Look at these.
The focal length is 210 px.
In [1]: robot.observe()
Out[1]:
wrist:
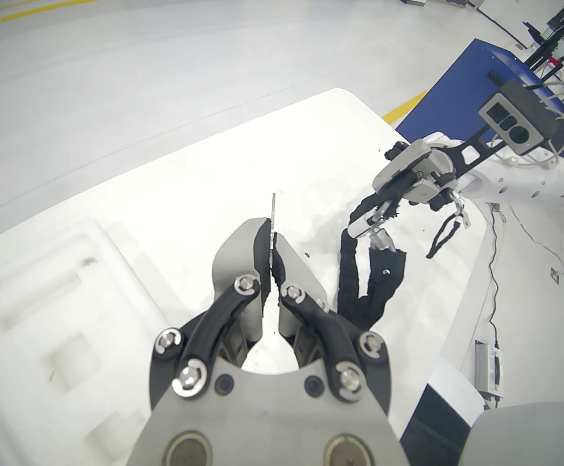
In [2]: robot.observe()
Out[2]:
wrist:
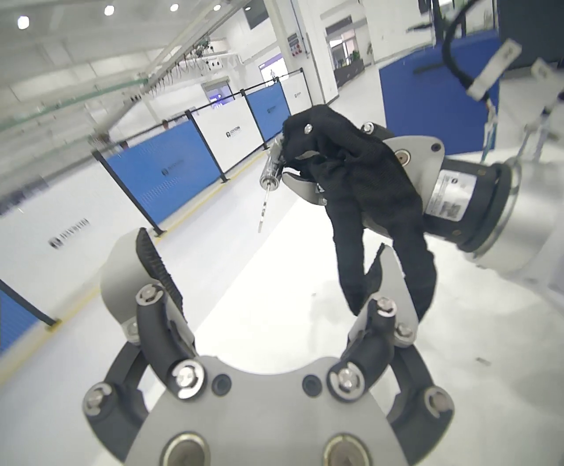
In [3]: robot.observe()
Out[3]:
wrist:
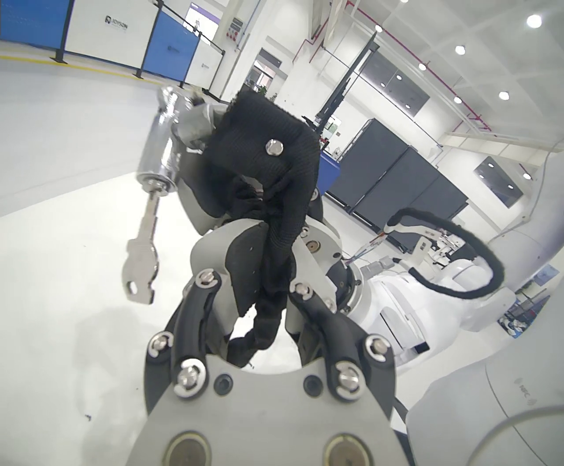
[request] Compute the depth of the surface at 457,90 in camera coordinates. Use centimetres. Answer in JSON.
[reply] {"estimate_cm": 512.7}
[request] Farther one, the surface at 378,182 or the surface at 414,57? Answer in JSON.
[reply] {"estimate": "surface at 414,57"}
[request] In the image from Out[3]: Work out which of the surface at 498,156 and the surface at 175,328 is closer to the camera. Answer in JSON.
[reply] {"estimate": "surface at 175,328"}
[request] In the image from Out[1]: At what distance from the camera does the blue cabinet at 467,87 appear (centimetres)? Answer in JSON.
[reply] {"estimate_cm": 75.7}
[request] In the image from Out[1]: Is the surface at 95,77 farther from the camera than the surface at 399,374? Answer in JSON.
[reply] {"estimate": true}
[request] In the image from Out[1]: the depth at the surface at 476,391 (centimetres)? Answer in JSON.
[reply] {"estimate_cm": 62.9}
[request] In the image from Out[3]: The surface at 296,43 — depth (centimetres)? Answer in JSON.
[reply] {"estimate_cm": 531.2}
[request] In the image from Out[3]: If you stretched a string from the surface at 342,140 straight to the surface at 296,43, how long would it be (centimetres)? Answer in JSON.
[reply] {"estimate_cm": 284.9}
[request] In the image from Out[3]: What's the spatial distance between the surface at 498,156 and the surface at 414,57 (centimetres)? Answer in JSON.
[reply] {"estimate_cm": 330.2}
